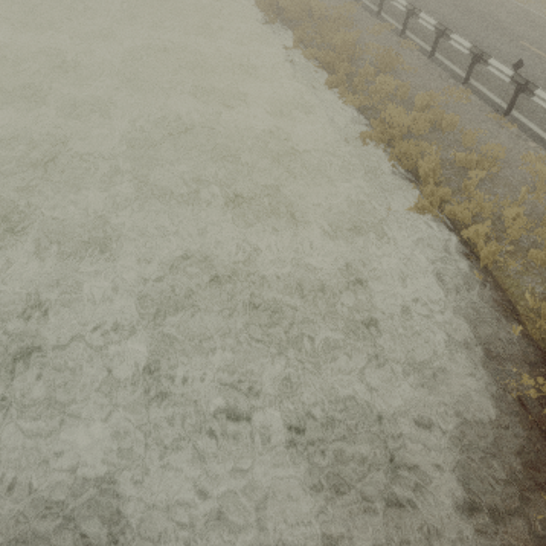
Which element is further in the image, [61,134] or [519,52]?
[519,52]

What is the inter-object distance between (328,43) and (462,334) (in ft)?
39.5

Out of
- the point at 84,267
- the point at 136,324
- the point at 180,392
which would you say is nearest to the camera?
the point at 180,392

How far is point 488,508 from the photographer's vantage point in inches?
224

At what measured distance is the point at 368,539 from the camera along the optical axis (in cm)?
528

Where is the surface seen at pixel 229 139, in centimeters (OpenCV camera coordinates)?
(-111, -322, 1209)

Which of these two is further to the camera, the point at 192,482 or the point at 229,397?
the point at 229,397

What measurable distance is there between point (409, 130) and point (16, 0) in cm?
1549

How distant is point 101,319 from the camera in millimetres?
7252

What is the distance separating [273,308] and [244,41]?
12.7 m

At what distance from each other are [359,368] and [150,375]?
299 cm

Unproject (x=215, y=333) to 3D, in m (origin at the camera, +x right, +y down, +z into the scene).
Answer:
(-0.89, 0.94, 7.34)

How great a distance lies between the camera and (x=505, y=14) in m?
20.1

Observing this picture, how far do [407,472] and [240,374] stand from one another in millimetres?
2494

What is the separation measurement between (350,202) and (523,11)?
16.3 metres

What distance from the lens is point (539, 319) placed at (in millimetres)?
7888

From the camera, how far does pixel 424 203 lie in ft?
32.2

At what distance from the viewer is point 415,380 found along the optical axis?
7028 millimetres

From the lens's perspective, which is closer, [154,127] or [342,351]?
[342,351]

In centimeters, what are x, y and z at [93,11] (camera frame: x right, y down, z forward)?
(-659, -947, 1800)

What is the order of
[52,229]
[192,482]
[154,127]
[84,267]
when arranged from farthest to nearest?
[154,127] > [52,229] > [84,267] > [192,482]

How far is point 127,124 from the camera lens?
12.1 m

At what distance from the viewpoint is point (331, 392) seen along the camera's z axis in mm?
6741
